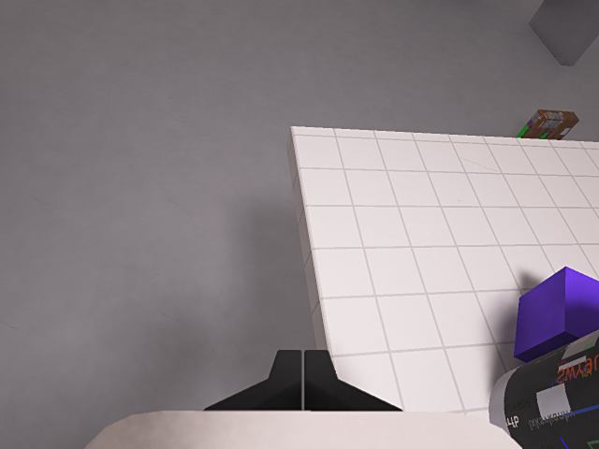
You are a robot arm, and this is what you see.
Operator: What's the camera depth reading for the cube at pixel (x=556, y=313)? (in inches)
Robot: 9.2 inches
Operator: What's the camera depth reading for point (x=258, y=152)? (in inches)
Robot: 60.3 inches
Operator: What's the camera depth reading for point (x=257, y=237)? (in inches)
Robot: 51.8 inches
